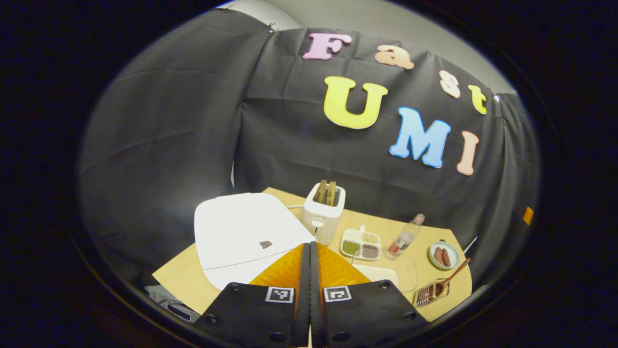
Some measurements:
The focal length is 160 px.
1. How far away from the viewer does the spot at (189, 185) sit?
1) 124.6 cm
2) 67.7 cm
2
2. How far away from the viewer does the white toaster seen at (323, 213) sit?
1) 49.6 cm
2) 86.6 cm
1
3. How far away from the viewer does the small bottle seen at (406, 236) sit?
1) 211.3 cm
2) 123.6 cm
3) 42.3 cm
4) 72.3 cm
3
